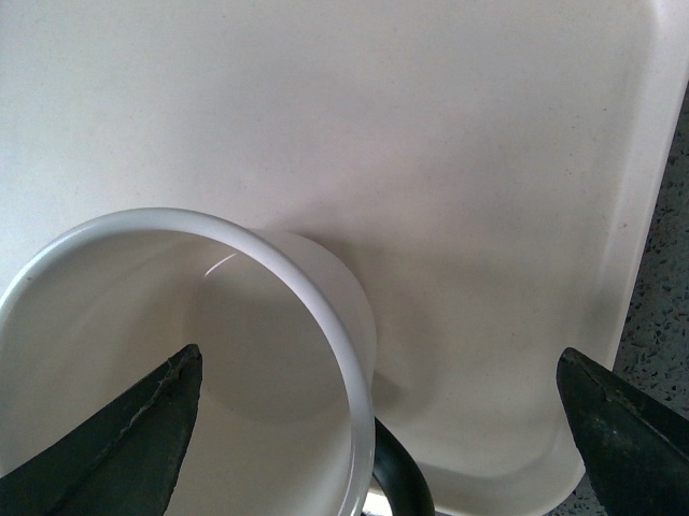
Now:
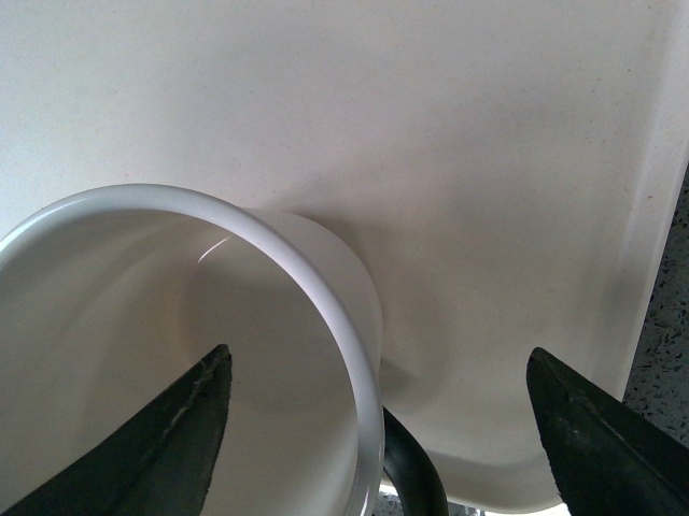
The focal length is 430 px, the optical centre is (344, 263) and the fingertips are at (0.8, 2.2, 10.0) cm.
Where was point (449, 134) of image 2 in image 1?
[441, 163]
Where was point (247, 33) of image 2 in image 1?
[254, 67]
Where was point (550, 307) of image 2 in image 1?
[534, 327]
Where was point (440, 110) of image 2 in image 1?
[433, 141]
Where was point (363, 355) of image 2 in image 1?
[356, 364]
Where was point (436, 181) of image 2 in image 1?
[428, 206]
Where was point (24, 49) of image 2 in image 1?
[47, 75]
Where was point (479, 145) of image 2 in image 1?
[468, 174]
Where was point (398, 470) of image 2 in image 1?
[389, 478]
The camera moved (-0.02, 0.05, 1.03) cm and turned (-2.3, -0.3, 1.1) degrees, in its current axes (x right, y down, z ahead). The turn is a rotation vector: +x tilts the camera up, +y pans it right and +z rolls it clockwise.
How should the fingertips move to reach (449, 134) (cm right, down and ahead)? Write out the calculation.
Match in image 1: (441, 163)
Lens distortion: small
Without the rotation = (441, 163) rotated by (2.3, 0.3, -1.1) degrees = (442, 143)
Disparity in y = 143 − 134 = 9 px, too small to triangulate
Depth by eye ≈ 15.1 cm
Right of the camera = (x − centre x) × depth ÷ focal length = (449 − 344) × 15.1 ÷ 430 = 3.7 cm
Down from the camera = (y − centre y) × depth ÷ focal length = (134 − 263) × 15.1 ÷ 430 = -4.5 cm
Offset = (right, down, depth) − fingertips = (3.7, -4.5, 15.1) − (0.8, 2.2, 10.0) = (2.9, -6.7, 5.1) cm
Between the fingers? no
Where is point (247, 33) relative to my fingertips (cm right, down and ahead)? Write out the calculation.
Match in image 1: (254, 67)
Lens distortion: small
Without the rotation = (254, 67) rotated by (2.3, 0.3, -1.1) degrees = (251, 48)
Disparity in y = 48 − 33 = 15 px
Pixels from centre = 48 − 263 = -215 px
Depth = (focal length × move down − pixels from centre × move ahead) ÷ disparity = (430 × 0.05 − (-215) × 1.03) ÷ 15 = (21.5 − (-221.45)) ÷ 15 = 242.95 ÷ 15 = 16.2 cm
Right of the camera = (x − centre x) × depth ÷ focal length = (247 − 344) × 16.2 ÷ 430 = -3.7 cm
Down from the camera = (y − centre y) × depth ÷ focal length = (33 − 263) × 16.2 ÷ 430 = -8.7 cm
Offset = (right, down, depth) − fingertips = (-3.7, -8.7, 16.2) − (0.8, 2.2, 10.0) = (-4.5, -10.9, 6.2) cm
Between the fingers? no
